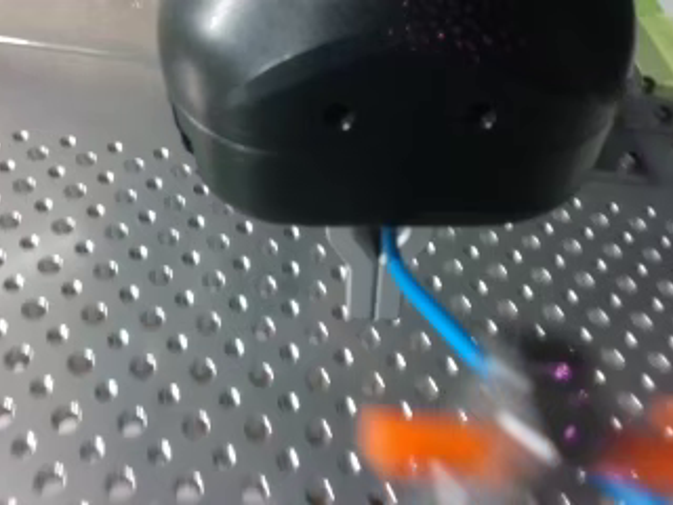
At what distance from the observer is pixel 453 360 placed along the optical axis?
242 millimetres

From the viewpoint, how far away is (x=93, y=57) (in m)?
0.328

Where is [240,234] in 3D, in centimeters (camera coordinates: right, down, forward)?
(-4.0, -0.7, 26.5)

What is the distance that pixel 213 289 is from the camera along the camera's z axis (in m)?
0.244

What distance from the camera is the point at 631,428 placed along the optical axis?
0.773 feet

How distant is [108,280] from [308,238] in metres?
0.082

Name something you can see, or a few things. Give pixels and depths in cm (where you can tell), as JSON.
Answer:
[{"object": "blue cable", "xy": [432, 306]}, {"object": "blurred orange-tabbed clip", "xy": [425, 442], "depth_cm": 21.7}]

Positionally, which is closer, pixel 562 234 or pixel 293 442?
pixel 293 442

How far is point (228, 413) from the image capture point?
210 mm

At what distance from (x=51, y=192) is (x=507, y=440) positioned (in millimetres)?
202

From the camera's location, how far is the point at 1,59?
0.313 metres

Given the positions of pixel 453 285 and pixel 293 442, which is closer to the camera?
pixel 293 442

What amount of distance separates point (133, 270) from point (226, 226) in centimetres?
4.3

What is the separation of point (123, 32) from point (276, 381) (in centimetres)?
22.7

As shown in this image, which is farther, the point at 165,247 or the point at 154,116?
the point at 154,116

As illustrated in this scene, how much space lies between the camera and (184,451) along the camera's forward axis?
199 mm

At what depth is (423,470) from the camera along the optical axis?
0.688ft

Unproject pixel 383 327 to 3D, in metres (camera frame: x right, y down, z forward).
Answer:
(0.018, 0.029, 0.246)
